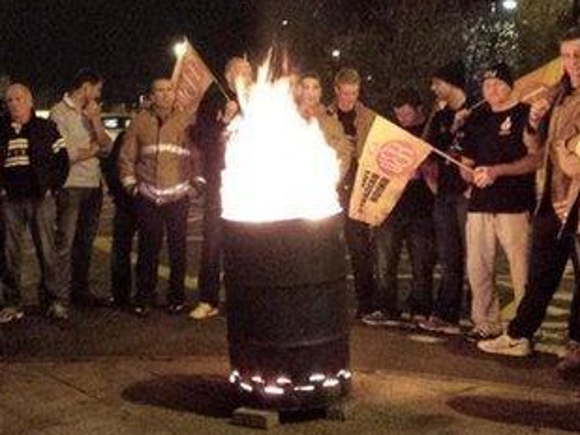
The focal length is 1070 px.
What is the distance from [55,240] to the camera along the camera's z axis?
9.81 meters

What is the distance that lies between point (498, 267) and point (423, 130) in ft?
13.5

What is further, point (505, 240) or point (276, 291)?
point (505, 240)

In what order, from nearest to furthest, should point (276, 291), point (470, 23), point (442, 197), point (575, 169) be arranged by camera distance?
point (276, 291) → point (575, 169) → point (442, 197) → point (470, 23)

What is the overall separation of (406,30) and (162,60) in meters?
12.7

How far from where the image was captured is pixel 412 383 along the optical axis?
698cm

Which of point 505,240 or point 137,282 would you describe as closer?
point 505,240

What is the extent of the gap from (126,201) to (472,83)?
107ft

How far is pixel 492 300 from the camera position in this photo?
837cm

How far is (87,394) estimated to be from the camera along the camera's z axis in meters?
6.77

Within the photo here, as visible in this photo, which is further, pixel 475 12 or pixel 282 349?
pixel 475 12

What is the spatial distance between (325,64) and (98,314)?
30.2m

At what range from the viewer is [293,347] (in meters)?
6.00

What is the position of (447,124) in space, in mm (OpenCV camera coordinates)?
(1296, -766, 8907)

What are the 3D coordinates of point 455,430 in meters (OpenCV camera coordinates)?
(0.90, 1.16, 5.94)

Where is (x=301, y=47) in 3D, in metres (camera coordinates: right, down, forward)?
(0.40, -6.06, 38.29)

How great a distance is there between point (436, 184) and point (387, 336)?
1.31 m

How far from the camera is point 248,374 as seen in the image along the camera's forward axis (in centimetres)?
612

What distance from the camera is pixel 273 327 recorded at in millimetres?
6017

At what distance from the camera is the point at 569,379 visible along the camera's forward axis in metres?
7.07

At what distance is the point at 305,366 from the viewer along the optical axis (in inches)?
237

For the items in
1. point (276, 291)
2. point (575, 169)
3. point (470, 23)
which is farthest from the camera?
point (470, 23)

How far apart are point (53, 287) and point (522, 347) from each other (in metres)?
4.11
